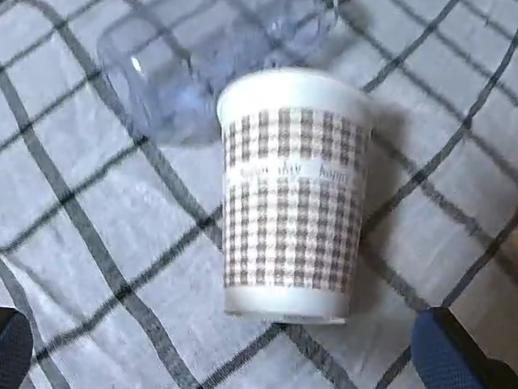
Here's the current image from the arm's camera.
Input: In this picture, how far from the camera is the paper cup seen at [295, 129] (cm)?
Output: 17.5 cm
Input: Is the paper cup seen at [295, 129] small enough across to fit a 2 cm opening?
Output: no
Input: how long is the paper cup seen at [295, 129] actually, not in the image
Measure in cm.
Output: 9.8 cm
